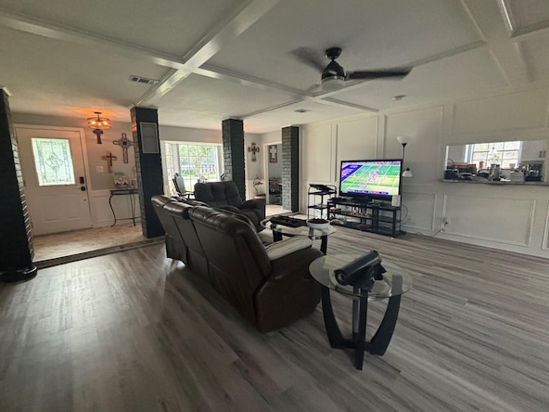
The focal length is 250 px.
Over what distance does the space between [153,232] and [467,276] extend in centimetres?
460

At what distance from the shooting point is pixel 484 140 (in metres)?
3.70

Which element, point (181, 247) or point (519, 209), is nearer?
point (181, 247)

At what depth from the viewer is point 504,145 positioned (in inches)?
141

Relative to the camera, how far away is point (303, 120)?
5655mm

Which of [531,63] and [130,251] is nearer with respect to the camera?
[531,63]

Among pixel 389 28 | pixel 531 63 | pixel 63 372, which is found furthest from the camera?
pixel 531 63

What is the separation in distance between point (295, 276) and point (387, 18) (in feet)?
6.62

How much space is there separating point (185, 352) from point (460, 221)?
14.4 feet

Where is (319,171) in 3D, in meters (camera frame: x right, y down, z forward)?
(1.12, -0.88, 6.12)

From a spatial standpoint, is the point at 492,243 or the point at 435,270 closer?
the point at 435,270

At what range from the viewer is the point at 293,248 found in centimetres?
202

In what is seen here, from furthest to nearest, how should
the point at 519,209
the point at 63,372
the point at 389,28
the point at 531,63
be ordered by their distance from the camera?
the point at 519,209 → the point at 531,63 → the point at 389,28 → the point at 63,372

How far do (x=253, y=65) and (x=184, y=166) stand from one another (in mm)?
4649

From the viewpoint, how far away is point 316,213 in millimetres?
6230

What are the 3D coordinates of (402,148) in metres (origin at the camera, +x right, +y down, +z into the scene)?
(2.38, -1.07, 4.60)

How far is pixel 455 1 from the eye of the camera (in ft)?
5.27

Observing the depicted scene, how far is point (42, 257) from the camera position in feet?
11.3

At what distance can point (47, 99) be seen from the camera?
349 cm

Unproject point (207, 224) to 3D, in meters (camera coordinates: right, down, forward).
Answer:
(-0.52, 0.14, 1.87)

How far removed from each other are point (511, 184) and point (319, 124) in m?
3.67

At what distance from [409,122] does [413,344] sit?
3893mm

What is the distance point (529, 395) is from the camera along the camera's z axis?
4.73ft
